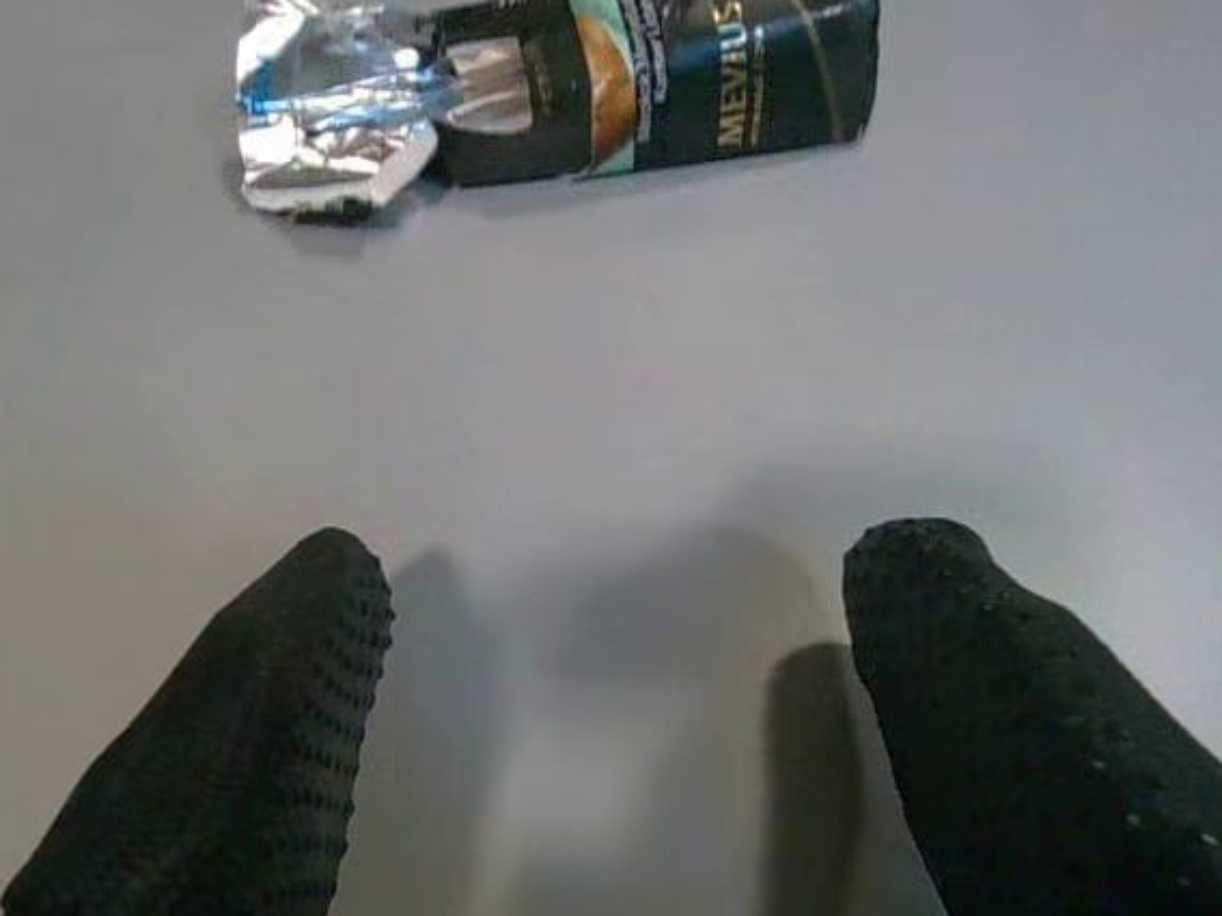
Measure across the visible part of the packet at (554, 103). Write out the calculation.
Physical span ≈ 12.7 cm
Endpoints: (235, 103), (873, 103)
Apparent span = 873 − 235 = 638 px
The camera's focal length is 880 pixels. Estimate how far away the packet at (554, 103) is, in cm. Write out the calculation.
Depth = focal length × physical span ÷ apparent span = 880 × 12.7 ÷ 638 = 17.5 cm
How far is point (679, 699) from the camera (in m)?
0.11
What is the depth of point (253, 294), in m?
0.16
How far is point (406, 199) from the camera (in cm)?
17.6
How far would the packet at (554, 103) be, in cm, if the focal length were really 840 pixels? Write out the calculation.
Depth = focal length × physical span ÷ apparent span = 840 × 12.7 ÷ 638 = 16.7 cm
